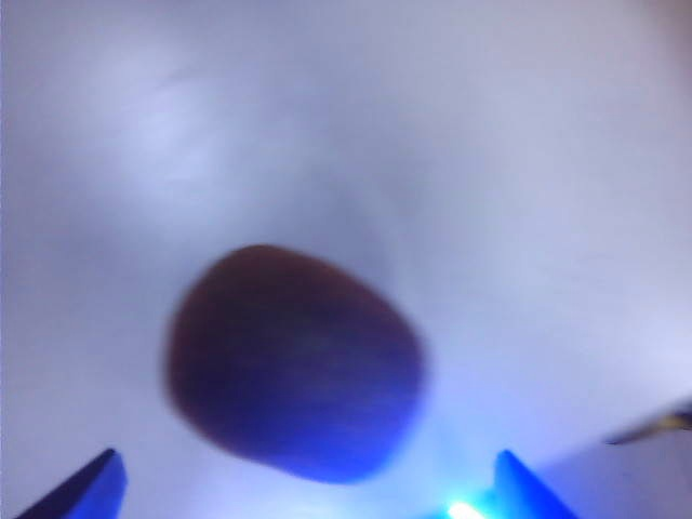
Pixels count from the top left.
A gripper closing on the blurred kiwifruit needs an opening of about 8.8 cm.
